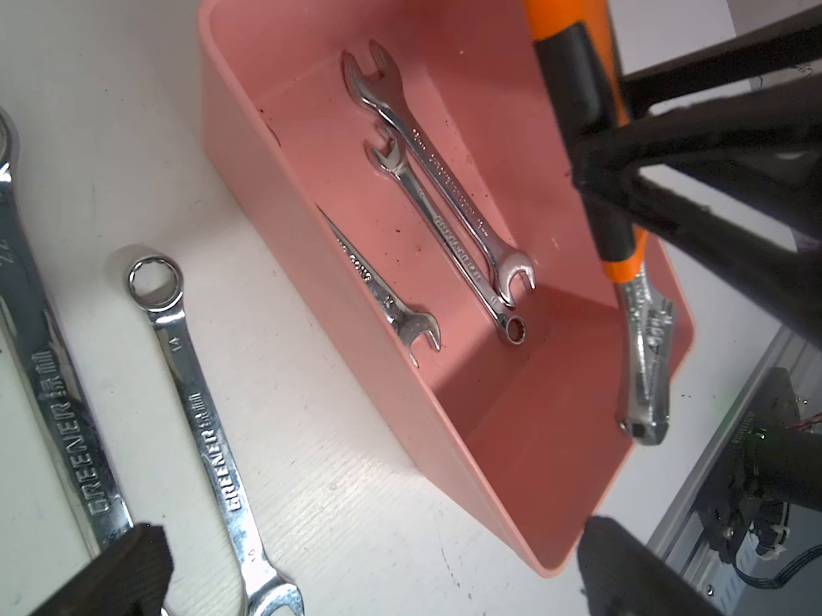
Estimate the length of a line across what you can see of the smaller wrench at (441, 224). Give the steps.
Actual span: about 14.4 cm
Edge pixels: (385, 147), (524, 339)
Span in the image = sqrt((524 - 385)^2 + (339 - 147)^2) = 237 px
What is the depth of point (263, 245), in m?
0.208
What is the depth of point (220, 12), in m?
0.130
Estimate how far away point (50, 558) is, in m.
0.165
